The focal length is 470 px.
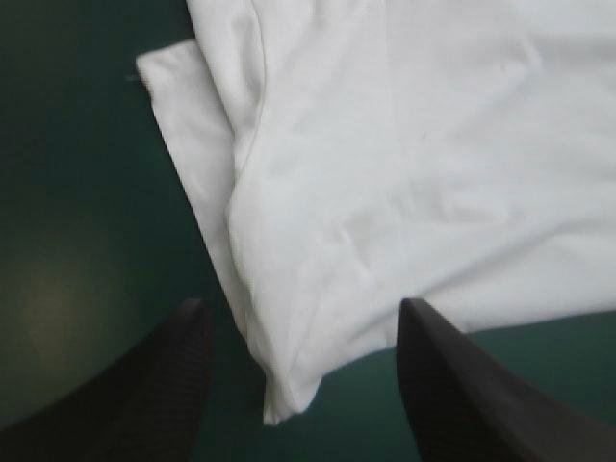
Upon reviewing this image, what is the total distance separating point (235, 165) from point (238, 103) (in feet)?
0.163

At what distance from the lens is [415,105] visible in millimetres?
325

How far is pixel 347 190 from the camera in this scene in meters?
0.312

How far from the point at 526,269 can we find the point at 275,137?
188 mm

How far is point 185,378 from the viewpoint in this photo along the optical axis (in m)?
0.096

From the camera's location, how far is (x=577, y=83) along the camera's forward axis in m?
0.337

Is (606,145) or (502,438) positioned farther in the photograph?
(606,145)

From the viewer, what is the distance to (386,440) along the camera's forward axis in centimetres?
29.9

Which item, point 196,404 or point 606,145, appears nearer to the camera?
point 196,404

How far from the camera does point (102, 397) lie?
0.075 metres

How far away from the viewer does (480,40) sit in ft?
1.100

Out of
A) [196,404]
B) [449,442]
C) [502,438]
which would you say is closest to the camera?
[502,438]

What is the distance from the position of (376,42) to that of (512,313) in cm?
20.3

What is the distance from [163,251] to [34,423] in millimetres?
239

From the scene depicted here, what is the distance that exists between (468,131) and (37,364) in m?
0.311

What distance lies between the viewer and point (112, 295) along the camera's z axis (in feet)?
0.968

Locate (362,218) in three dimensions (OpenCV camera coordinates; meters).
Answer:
(0.038, 0.007, 0.310)

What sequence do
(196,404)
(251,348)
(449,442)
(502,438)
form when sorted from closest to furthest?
(502,438), (449,442), (196,404), (251,348)

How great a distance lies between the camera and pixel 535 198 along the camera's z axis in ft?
1.064

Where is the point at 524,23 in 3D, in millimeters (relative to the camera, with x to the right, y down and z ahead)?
(155, -130, 339)

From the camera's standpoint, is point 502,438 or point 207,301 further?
point 207,301

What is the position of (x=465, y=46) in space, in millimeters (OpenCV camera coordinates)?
(112, -112, 334)

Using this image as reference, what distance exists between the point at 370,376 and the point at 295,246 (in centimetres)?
9.5
